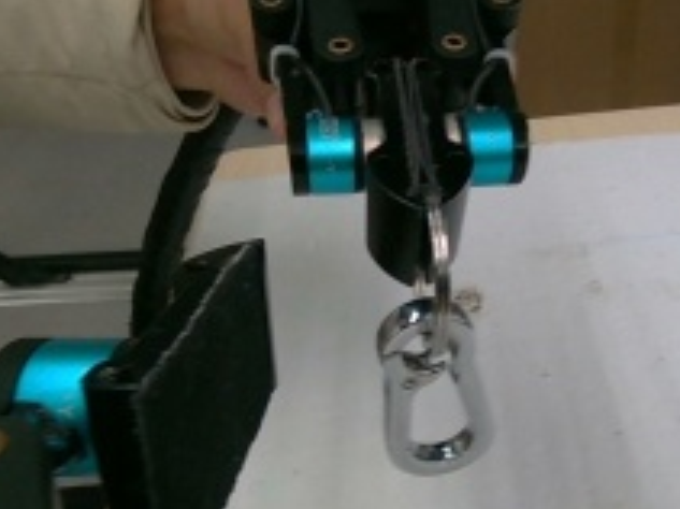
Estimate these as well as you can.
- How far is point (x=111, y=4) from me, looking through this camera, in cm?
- Somewhere near 26.8cm.
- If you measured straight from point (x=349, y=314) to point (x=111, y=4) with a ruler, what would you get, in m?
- They're about 0.199m apart.
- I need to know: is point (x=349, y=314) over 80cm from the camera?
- no
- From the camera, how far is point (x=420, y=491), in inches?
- That's 11.6in.
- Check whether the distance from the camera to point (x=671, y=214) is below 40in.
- yes
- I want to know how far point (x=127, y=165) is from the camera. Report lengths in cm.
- Somewhere near 207.6cm.
